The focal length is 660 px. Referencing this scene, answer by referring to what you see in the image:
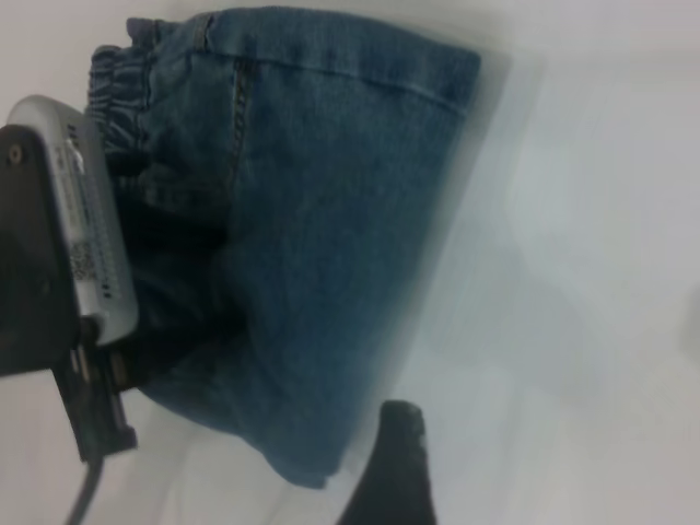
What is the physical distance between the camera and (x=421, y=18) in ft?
0.889

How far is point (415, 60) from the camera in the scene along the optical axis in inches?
10.15

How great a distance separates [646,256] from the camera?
0.211 m

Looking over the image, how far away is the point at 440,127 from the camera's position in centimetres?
25.6

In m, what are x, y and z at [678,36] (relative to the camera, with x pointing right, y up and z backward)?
(0.104, 0.072, -0.208)

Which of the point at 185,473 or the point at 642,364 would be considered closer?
the point at 642,364

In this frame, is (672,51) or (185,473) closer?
(672,51)

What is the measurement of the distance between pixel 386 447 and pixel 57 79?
1.618ft

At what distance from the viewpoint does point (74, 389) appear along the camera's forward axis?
0.751 ft

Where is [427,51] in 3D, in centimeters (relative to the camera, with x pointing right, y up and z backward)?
(3.2, 8.3, -25.6)

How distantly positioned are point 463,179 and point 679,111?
0.077 meters

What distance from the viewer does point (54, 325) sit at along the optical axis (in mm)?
220

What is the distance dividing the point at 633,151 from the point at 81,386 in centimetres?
19.8

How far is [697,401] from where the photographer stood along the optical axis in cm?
20.2

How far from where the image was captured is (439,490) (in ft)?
0.871

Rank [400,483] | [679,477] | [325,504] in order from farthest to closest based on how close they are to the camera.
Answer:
[325,504] → [679,477] → [400,483]

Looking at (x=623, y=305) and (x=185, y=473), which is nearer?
(x=623, y=305)

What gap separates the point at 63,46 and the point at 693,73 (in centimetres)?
44.6

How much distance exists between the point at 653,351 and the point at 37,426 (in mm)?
491

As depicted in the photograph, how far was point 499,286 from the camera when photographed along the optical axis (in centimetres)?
24.4

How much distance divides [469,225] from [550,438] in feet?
0.268

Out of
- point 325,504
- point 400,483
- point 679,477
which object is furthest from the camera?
point 325,504

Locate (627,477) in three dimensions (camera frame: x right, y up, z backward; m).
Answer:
(0.091, -0.067, -0.216)
